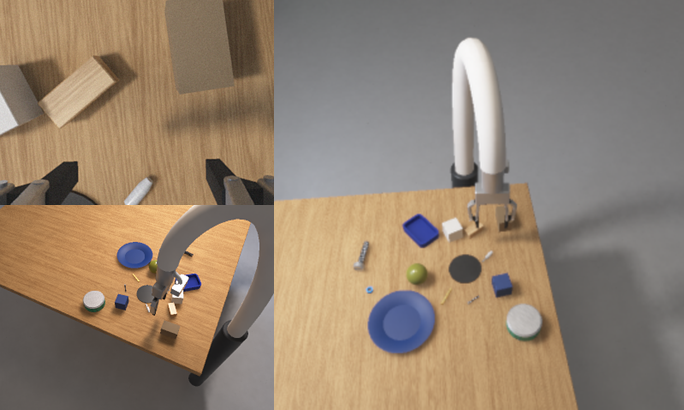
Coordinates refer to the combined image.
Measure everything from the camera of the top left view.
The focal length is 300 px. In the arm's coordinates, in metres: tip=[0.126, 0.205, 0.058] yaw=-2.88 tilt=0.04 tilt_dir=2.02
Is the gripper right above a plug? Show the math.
Plug: at (139, 192)
Spot straight below the gripper: (147, 135)
Error right in the picture ≈ -0.006 m
Error up in the picture ≈ -0.042 m
Picture right, in the arm's axes = (cos(yaw), sin(yaw)) = (cos(-2.88), sin(-2.88)) = (-0.966, -0.259)
Picture up, in the arm's axes = (-sin(yaw), cos(yaw)) = (0.259, -0.966)
Move = error right × picture right + error up × picture up = -0.006 × (-0.966, -0.259) + (-0.042) × (0.259, -0.966) = (-0.005, 0.042) m
New position = tip + move = (0.126, 0.205) + (-0.005, 0.042) = (0.121, 0.247) m
Length of the move = √((-0.005)² + 0.042²) = 0.042 m
Lined up (within 0.02 m)? 0.042 ≥ 0.02, so no
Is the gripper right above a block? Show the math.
Block: at (78, 91)
Spot straight below the gripper: (147, 135)
Error right in the picture ≈ -0.048 m
Error up in the picture ≈ 0.038 m
Picture right, in the arm's axes = (cos(yaw), sin(yaw)) = (cos(-2.88), sin(-2.88)) = (-0.966, -0.259)
Picture up, in the arm's axes = (-sin(yaw), cos(yaw)) = (0.259, -0.966)
Move = error right × picture right + error up × picture up = -0.048 × (-0.966, -0.259) + 0.038 × (0.259, -0.966) = (0.056, -0.024) m
New position = tip + move = (0.126, 0.205) + (0.056, -0.024) = (0.182, 0.181) m
Length of the move = √(0.056² + (-0.024)²) = 0.061 m
Lined up (within 0.02 m)? 0.061 ≥ 0.02, so no
